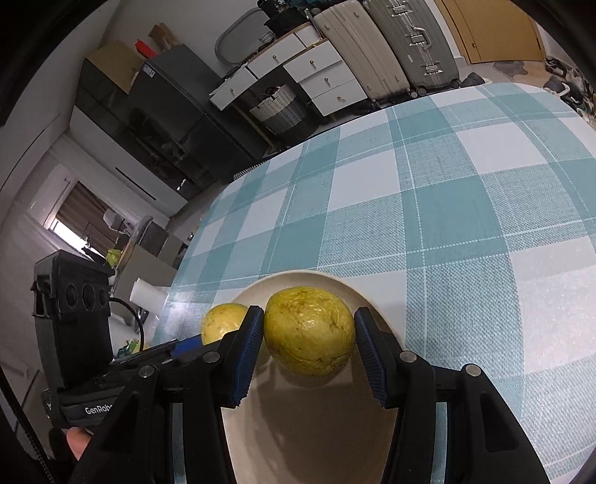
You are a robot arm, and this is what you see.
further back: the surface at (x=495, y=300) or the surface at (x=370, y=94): surface at (x=370, y=94)
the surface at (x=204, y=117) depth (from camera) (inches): 58
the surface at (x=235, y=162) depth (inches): 75
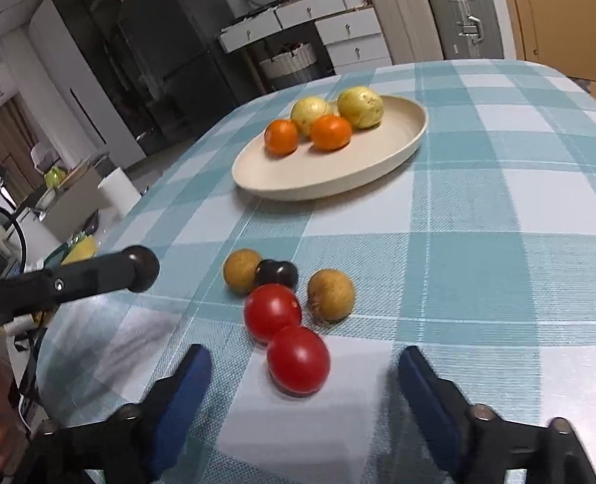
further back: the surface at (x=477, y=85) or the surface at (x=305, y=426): surface at (x=477, y=85)
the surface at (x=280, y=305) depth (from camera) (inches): 6
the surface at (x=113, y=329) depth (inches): 9
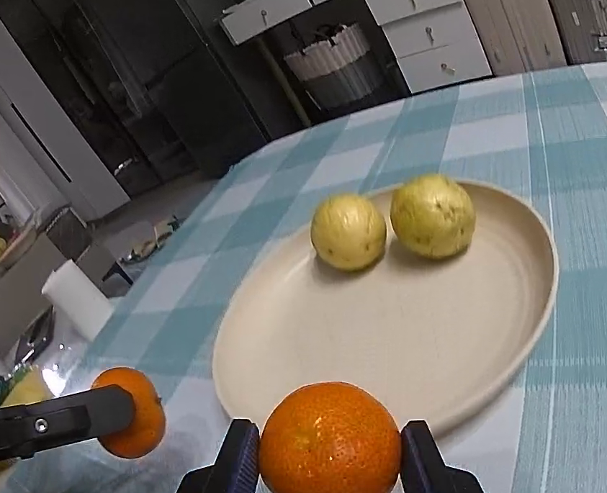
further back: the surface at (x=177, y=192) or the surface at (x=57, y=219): surface at (x=177, y=192)
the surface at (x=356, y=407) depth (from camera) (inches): 4
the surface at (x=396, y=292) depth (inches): 10
